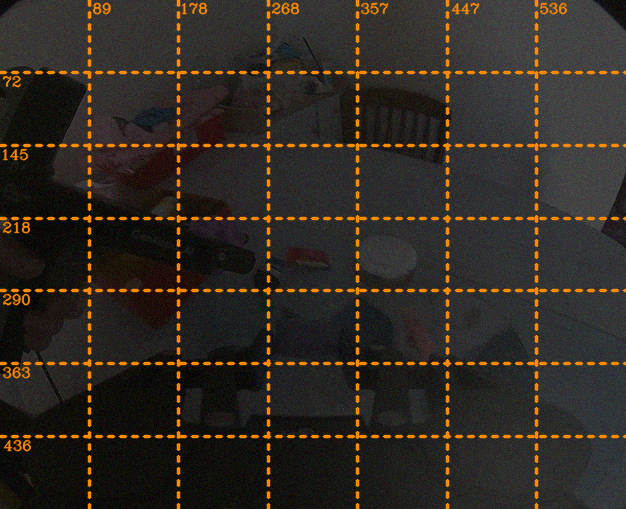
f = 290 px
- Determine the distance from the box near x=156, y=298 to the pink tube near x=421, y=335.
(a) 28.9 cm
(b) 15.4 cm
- (a) 28.9 cm
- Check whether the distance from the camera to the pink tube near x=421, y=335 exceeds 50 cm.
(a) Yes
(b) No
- (b) No
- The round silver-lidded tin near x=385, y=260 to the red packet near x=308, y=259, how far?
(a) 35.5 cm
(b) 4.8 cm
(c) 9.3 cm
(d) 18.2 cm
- (c) 9.3 cm
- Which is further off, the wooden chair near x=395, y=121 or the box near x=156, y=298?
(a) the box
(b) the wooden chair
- (b) the wooden chair
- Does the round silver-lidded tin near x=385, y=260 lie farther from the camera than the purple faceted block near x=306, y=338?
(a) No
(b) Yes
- (b) Yes
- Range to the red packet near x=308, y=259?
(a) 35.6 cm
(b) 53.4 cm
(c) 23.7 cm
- (a) 35.6 cm
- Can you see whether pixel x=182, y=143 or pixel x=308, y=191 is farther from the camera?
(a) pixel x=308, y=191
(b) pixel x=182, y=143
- (b) pixel x=182, y=143
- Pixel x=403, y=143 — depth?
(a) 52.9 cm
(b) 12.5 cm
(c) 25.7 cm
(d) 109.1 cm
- (d) 109.1 cm
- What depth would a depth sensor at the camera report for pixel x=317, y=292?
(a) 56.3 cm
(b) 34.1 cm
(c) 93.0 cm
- (b) 34.1 cm
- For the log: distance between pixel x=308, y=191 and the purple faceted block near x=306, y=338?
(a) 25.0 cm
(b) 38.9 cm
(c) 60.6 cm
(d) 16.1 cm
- (b) 38.9 cm
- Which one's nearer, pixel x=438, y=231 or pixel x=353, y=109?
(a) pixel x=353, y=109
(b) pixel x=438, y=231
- (b) pixel x=438, y=231
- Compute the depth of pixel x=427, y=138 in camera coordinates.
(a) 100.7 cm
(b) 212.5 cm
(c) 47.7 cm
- (a) 100.7 cm
